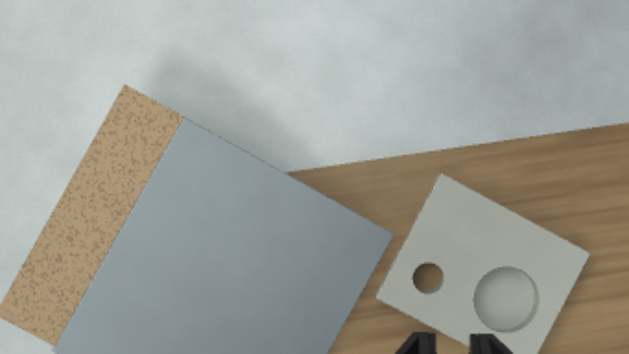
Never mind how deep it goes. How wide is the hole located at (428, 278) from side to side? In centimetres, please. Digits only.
1.5

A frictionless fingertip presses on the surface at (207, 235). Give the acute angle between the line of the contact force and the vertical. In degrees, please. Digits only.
22

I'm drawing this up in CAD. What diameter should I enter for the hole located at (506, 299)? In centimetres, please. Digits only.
3.3

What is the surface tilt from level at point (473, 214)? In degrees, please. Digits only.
0

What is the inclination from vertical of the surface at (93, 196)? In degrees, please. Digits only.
90

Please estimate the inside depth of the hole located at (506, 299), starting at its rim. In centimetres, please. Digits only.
1.1

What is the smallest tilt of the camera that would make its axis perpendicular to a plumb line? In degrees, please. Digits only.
87

